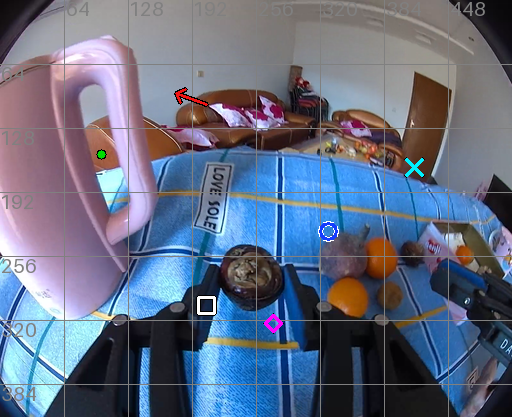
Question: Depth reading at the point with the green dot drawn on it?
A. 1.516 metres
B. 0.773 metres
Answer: B

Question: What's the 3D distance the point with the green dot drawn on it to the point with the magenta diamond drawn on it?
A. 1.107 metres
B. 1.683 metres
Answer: A

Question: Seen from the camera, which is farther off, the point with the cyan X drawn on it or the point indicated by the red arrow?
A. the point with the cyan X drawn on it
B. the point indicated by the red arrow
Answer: A

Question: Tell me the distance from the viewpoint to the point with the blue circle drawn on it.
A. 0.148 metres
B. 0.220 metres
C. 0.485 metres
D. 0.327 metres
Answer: B

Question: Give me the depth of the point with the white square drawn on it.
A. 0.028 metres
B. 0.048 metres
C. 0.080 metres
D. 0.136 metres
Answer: C

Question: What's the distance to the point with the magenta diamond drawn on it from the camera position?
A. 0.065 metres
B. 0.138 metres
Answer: B

